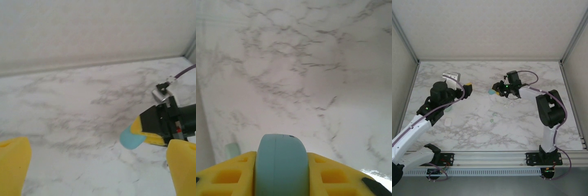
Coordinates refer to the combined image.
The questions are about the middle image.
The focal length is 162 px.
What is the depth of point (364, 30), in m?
0.111
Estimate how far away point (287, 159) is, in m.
0.074
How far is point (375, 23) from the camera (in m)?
0.105
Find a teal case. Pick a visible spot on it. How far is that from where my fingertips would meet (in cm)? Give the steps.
Where the fingertips would meet: pixel (280, 160), depth ≈ 9.3 cm
Teal case: pixel (281, 153), depth ≈ 7.6 cm
Ahead = object depth - fingertip depth = 7.6 - 9.3 = -1.7 cm
Right of the fingertips ≈ 0.0 cm
Down from the fingertips ≈ -1.0 cm
Distance = sqrt(ahead^2 + right^2 + down^2) = sqrt((-1.7)^2 + 0.0^2 + (-1.0)^2) = 2.0 cm
